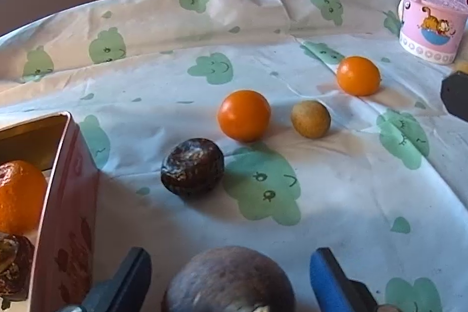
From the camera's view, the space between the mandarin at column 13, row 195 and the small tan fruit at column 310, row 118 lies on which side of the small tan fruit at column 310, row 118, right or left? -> left
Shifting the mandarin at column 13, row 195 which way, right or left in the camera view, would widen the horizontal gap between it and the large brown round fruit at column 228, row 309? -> left
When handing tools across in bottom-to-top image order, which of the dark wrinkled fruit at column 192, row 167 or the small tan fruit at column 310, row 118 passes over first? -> the dark wrinkled fruit
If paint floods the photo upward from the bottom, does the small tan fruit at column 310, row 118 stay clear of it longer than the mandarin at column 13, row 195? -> yes
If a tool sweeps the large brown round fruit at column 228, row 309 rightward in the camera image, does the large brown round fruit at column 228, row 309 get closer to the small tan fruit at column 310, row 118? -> yes
